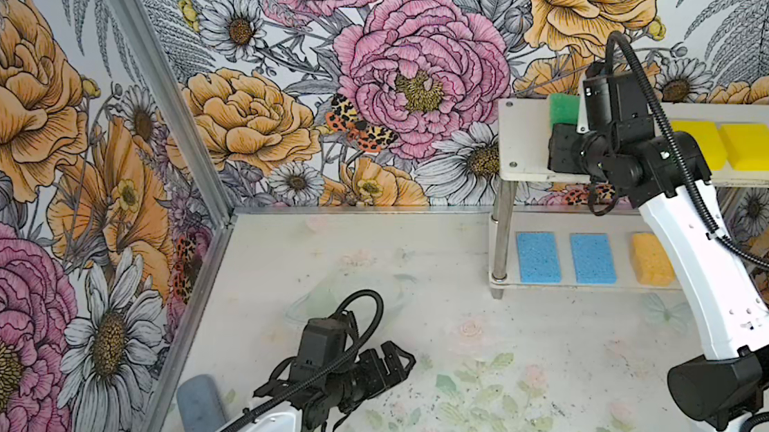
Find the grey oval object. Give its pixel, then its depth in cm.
(200, 405), 90.6 cm
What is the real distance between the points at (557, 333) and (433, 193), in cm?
45.6
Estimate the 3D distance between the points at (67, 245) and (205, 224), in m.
0.455
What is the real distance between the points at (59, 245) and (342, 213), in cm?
60.2
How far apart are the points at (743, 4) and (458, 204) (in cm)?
69.1
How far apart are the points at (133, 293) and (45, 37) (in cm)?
42.2
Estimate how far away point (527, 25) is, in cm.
95.7
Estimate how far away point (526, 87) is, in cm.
104.6
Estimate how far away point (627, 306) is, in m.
1.070
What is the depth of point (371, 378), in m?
0.792
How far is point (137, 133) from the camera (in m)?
0.954
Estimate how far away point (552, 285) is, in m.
1.030
